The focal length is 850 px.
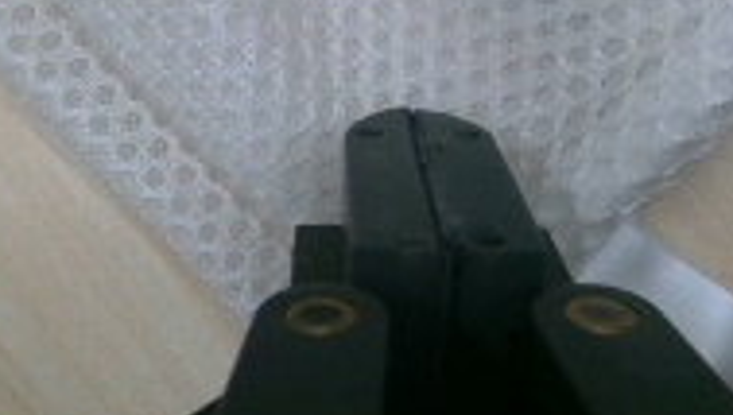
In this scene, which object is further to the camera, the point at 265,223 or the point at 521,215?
the point at 265,223

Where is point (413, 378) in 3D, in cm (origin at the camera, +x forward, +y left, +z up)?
(6.8, -0.4, -1.3)

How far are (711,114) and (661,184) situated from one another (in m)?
0.010

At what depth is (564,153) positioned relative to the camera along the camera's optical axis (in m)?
0.102

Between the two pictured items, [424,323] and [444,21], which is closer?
[424,323]

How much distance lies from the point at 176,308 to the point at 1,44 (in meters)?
0.044

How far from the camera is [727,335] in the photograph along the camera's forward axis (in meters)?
0.113

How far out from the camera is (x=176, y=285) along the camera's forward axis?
117 millimetres

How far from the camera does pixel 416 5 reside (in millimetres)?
111

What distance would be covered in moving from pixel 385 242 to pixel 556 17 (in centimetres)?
5.6

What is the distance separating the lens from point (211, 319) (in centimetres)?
11.7

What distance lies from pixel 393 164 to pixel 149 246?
1.95 inches

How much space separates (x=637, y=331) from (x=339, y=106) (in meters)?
0.058

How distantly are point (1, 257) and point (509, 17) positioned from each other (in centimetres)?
7.8

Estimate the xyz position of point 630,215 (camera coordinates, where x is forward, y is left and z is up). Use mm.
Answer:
(104, -32, -1)

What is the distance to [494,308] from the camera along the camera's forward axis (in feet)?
0.214

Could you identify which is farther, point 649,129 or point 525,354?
point 649,129

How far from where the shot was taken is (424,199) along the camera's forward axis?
2.90 inches

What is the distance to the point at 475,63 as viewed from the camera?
0.341ft

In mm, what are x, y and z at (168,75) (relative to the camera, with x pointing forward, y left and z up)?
(111, 27, 18)

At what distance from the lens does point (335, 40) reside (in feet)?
0.364
